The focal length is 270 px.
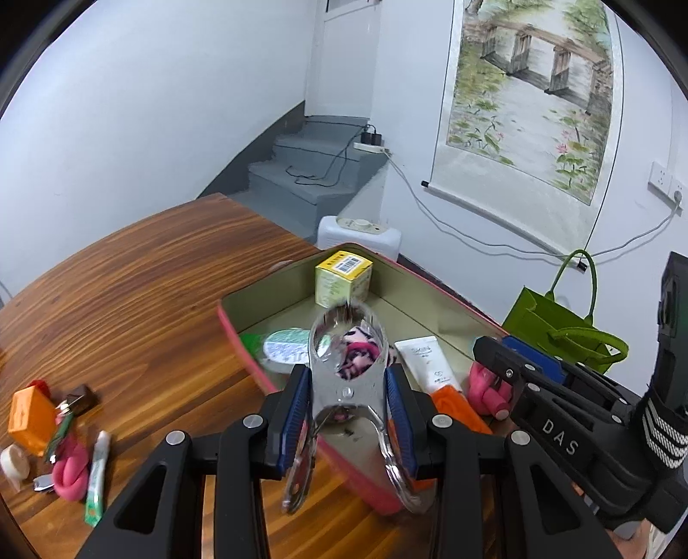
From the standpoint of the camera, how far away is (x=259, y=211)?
144.0 cm

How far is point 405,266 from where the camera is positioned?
1.413 m

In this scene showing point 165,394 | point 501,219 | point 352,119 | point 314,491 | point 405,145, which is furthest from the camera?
point 352,119

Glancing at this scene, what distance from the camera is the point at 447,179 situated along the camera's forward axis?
98.7 centimetres

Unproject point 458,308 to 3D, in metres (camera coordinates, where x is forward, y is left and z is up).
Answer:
(0.244, -0.108, -0.006)

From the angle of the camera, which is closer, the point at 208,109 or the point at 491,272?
the point at 491,272

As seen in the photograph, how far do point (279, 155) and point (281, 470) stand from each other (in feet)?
6.554

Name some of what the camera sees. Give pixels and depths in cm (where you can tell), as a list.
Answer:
- clear plastic clip [344,343]
- pink container [237,345]: 19.9 cm
- green-white tube [96,477]
- orange block [30,419]

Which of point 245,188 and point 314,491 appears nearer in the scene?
point 314,491

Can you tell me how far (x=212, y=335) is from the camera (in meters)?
0.263

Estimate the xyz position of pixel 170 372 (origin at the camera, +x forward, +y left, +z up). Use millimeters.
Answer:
(218, 179, -70)

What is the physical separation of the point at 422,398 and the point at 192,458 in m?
0.082

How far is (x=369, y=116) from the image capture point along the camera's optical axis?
3.937 ft

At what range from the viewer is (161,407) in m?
0.188

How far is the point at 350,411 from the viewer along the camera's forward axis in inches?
4.10

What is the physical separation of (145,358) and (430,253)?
1.241 meters

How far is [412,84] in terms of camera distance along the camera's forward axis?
2.945 feet

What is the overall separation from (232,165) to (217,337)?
69.49 inches
